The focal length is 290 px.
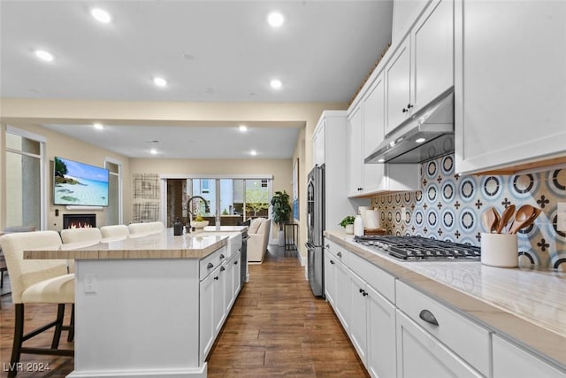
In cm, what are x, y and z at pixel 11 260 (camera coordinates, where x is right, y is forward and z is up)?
(-171, 180, -45)

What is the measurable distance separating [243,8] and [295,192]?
544 cm

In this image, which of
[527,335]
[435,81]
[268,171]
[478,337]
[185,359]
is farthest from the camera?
[268,171]

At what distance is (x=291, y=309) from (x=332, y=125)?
84.1 inches

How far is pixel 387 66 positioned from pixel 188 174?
26.1ft

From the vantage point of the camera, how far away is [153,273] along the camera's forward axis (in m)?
1.74

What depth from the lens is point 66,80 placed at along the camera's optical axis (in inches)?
143

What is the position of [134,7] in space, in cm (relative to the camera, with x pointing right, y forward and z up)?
(-121, 234, 148)

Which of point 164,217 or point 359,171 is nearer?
point 359,171

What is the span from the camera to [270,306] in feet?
10.3

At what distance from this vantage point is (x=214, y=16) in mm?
2441

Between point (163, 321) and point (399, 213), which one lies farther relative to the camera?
point (399, 213)

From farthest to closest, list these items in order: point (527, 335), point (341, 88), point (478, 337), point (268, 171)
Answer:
point (268, 171), point (341, 88), point (478, 337), point (527, 335)

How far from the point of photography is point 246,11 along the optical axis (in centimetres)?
238

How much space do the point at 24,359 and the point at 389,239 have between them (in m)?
2.80

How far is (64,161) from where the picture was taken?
603 cm

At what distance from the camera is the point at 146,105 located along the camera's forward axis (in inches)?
171

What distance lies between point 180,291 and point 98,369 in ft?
2.11

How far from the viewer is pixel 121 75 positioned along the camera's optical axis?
351 centimetres

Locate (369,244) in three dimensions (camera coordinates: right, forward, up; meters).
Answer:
(0.59, 1.94, -0.38)

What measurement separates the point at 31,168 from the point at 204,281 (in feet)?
18.4

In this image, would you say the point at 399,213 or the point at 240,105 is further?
the point at 240,105

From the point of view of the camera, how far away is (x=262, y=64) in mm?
3225
